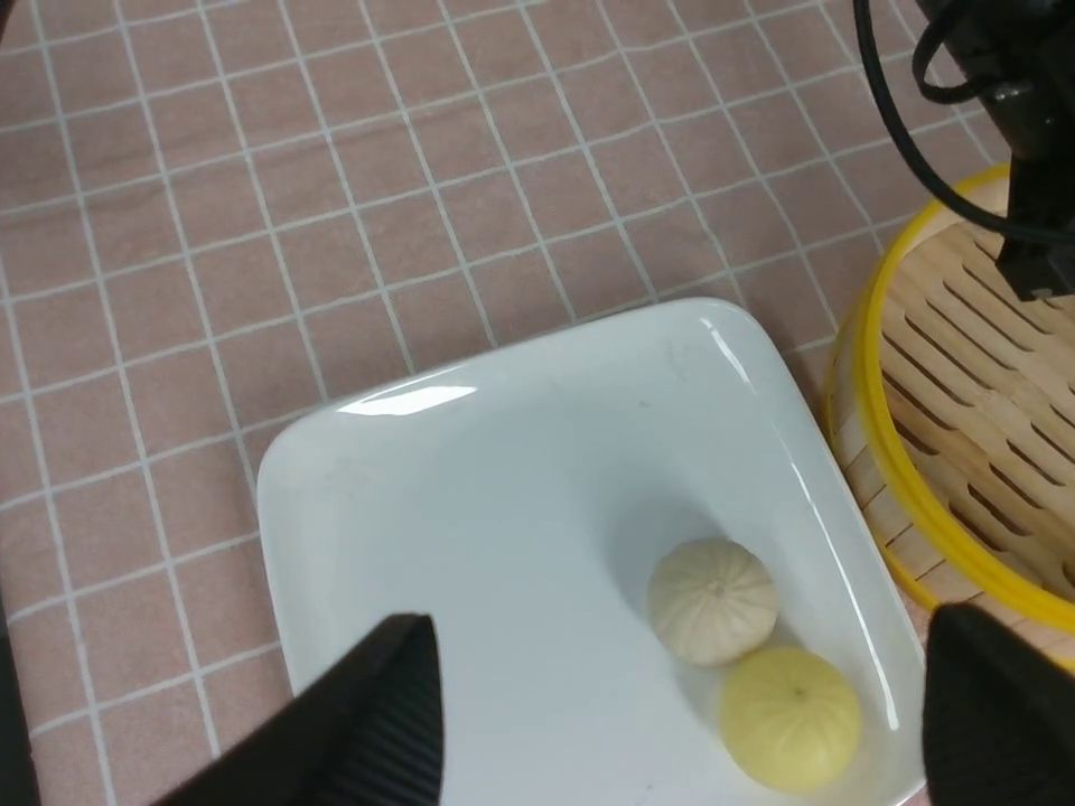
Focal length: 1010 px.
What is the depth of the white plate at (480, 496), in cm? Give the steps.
Actual span ≈ 24.5 cm
Edge pixels: (285, 655), (869, 536)
Span in pixels = √((869 - 285)² + (655 - 536)²) = 596 px
Distance from the camera = focal length · actual span / span in pixels = 1010 · 24.5 / 596 = 41.5 cm
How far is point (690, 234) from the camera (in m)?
0.513
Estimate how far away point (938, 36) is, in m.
0.311
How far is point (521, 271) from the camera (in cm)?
49.7
